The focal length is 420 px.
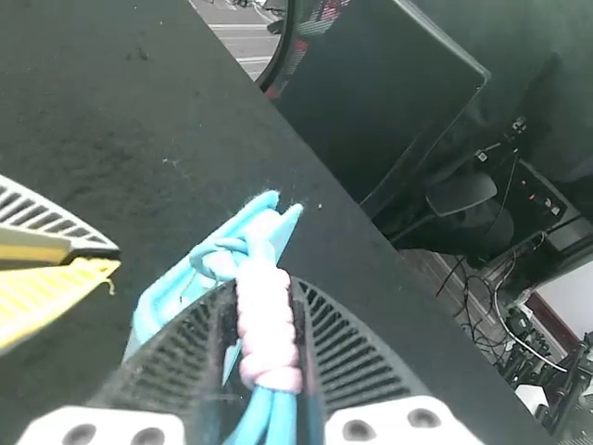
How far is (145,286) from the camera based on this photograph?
1.224 feet

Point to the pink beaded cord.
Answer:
[264, 324]

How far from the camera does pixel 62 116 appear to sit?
1.419 feet

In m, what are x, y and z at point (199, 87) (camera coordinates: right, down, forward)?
(-0.116, -0.168, 0.536)

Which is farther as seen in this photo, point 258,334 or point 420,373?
point 420,373

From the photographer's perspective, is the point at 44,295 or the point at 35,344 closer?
the point at 44,295

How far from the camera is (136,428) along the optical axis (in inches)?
2.77

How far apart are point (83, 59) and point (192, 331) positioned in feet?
1.583

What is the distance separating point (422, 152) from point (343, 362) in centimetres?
66.3

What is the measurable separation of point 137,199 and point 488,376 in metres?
0.428

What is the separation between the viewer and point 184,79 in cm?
53.3

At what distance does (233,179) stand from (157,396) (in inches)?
15.97

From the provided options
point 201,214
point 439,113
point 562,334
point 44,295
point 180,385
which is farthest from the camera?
point 562,334

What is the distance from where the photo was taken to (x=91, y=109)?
17.77 inches

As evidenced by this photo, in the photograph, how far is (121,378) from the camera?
0.088 meters

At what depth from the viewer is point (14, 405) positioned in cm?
29.1

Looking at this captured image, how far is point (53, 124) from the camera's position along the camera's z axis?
422mm

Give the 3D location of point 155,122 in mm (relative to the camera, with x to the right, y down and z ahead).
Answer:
(-153, -109, 477)
